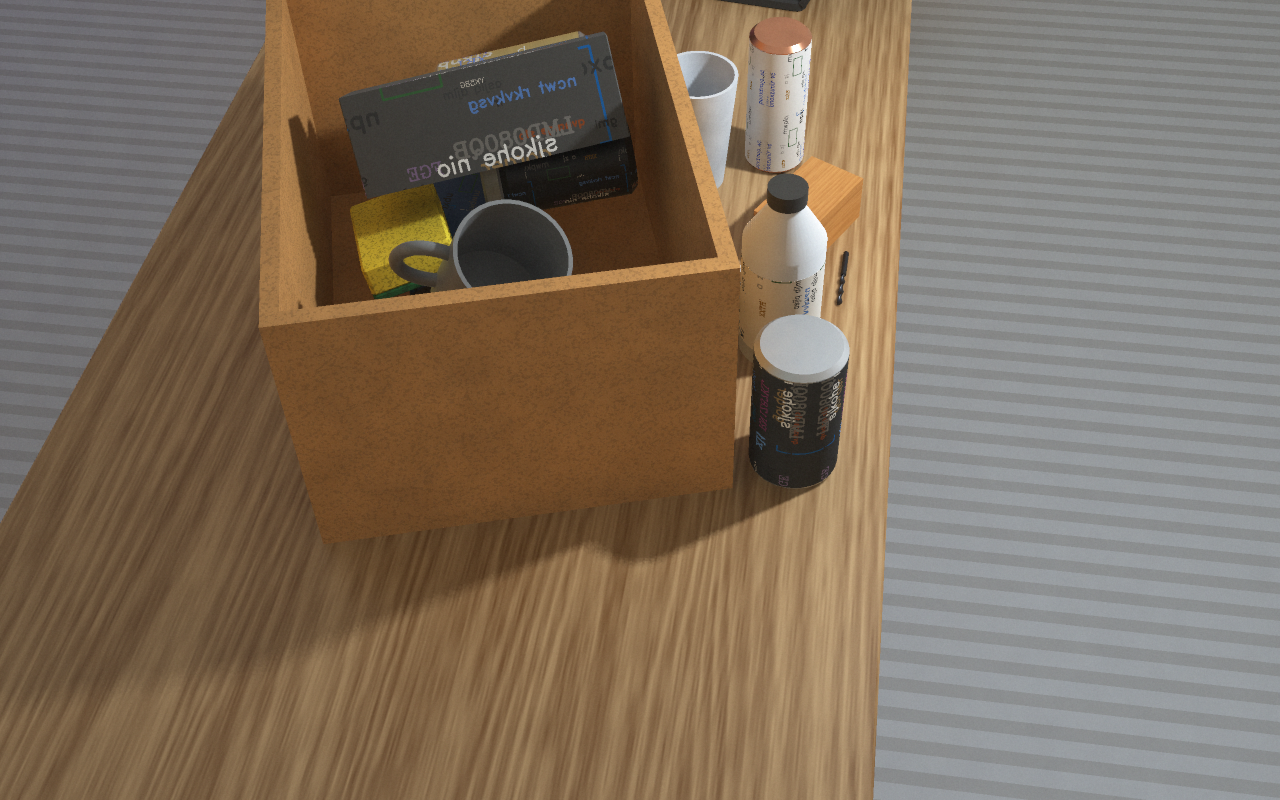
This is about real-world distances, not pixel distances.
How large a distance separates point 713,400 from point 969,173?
5.426 feet

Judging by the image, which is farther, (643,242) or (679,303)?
(643,242)

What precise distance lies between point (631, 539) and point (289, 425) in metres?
0.256

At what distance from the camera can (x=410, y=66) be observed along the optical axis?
124.3cm

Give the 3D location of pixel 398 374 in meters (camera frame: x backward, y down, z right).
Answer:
(-0.957, -0.016, -0.155)

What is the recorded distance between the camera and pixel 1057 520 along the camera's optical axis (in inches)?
80.42

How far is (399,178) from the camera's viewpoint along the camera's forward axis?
1094 millimetres

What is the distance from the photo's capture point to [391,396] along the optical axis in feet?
3.184

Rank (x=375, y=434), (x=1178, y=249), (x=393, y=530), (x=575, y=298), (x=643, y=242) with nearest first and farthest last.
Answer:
(x=575, y=298) < (x=375, y=434) < (x=393, y=530) < (x=643, y=242) < (x=1178, y=249)

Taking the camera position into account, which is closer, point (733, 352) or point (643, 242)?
point (733, 352)

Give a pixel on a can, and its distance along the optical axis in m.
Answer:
[777, 94], 1.272 m

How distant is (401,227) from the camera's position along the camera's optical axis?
113.2cm

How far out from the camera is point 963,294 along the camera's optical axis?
234.7cm

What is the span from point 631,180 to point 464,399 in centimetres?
27.9

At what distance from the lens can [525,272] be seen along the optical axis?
1.084 metres

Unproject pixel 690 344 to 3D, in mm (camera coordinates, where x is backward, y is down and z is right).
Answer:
(-979, -37, 33)

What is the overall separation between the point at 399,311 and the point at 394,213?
0.838 ft

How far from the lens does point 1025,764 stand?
5.892ft
